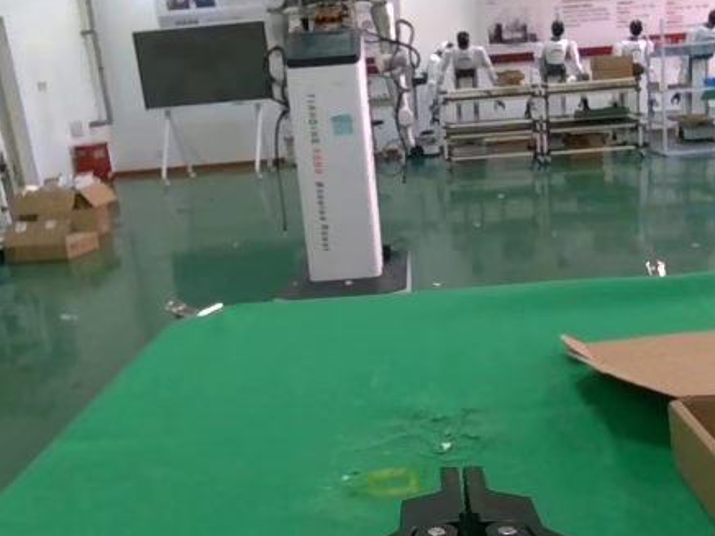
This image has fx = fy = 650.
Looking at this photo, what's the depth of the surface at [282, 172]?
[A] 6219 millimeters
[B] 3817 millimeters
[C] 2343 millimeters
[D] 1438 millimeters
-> [A]
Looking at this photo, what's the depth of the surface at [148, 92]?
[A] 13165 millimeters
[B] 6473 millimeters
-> [B]
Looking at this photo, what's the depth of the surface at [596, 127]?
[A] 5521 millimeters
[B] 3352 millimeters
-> [A]
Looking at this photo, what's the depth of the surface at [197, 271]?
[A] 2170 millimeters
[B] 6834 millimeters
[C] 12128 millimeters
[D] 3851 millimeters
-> [D]
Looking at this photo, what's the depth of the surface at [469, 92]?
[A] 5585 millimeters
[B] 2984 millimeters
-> [A]
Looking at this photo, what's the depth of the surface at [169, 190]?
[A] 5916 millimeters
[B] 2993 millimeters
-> [A]
